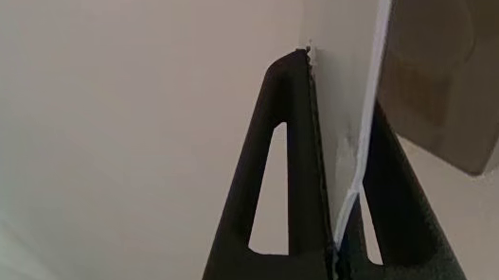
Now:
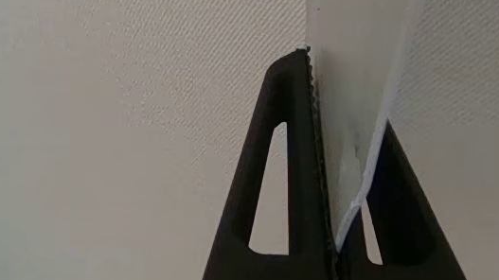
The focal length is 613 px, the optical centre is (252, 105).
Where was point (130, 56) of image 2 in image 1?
out of view
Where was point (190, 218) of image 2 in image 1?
[100, 53]
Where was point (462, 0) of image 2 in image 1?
out of view
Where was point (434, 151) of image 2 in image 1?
out of view
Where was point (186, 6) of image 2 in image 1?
out of view
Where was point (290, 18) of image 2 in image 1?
out of view
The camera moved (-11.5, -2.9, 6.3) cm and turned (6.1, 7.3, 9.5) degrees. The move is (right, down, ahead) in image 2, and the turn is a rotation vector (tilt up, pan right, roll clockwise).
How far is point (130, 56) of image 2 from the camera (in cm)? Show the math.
In image 1: out of view, so can't triangulate
Depth by eye ≈ 25.6 cm
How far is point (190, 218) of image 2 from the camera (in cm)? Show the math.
In image 1: (100, 53)
Lens distortion: small
Corrected for the turn = (100, 53) rotated by (-6.1, -7.3, -9.5) degrees = (13, 151)
Parallax in x = 13 - 190 = -177 px
Pixels from centre = 13 - 252 = -239 px
Depth = (focal length · move right - pixels from centre · move ahead) / parallax = (613 · (-11.5) - (-239) · 6.3) / (-177) = (-7049.5 - (-1505.7)) / (-177) = -5543.8 / (-177) = 31.3 cm
